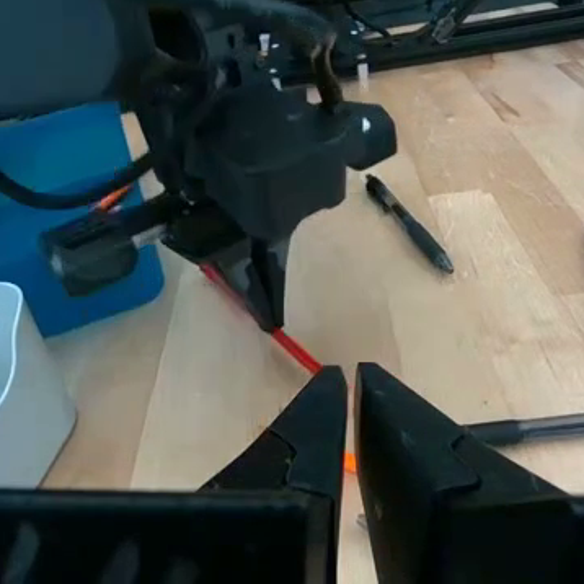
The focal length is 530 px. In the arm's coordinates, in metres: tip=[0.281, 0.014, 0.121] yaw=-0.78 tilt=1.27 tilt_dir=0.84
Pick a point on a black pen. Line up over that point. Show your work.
Black pen: at (429, 247)
Going straight down, the gripper lands: below the picture
Gap right in the picture ~ 0.058 m
Gap up in the picture ~ 0.222 m
Picture right, in the arm's axes = (cos(yaw), sin(yaw)) = (cos(-0.78), sin(-0.78)) = (0.711, -0.703)
Picture up, in the arm's axes = (-sin(yaw), cos(yaw)) = (0.703, 0.711)
Move = gap right * picture right + gap up * picture up = 0.058 * (0.711, -0.703) + 0.222 * (0.703, 0.711) = (0.197, 0.117) m
Goal = tip + move = (0.281, 0.014) + (0.197, 0.117) = (0.478, 0.131) m
Distance to move = sqrt(0.197**2 + 0.117**2) = 0.229 m
Already lined up (within 0.02 m)? 0.229 >= 0.02, so no
